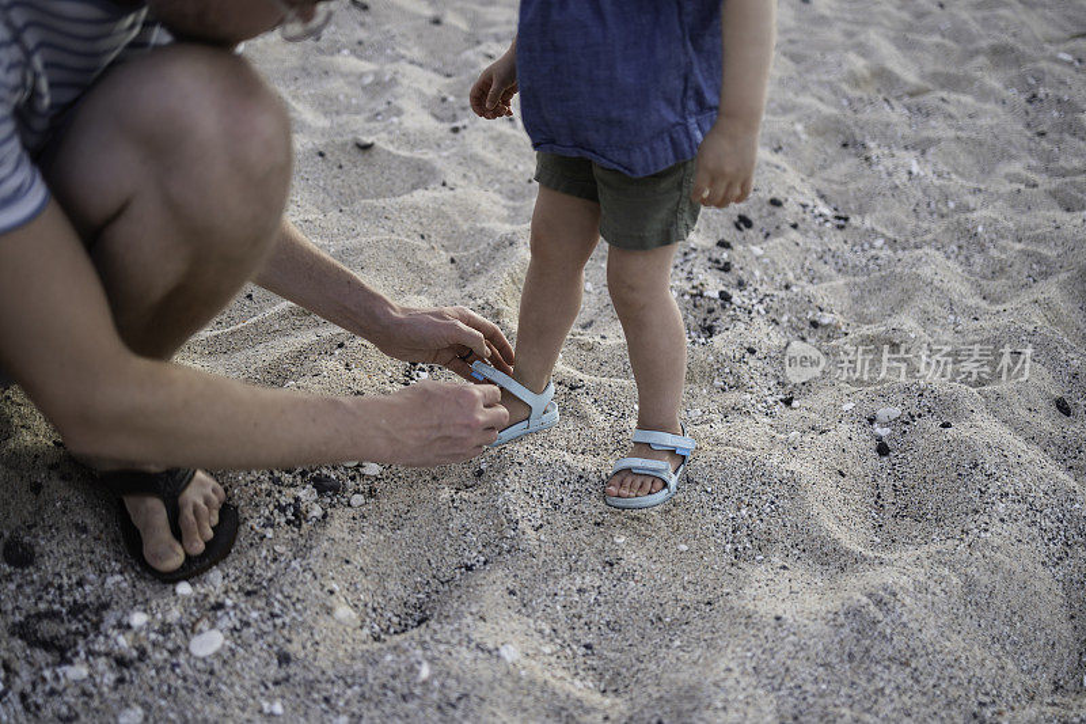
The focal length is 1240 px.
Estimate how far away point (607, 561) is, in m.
1.379
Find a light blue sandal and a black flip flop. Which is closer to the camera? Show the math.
Light blue sandal: pixel (653, 467), depth ≈ 146.3 cm
Black flip flop: pixel (170, 499), depth ≈ 132.8 cm
Depths: 132.8 < 146.3
Closer: black flip flop
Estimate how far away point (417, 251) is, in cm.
186.0
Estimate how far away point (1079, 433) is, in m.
1.578
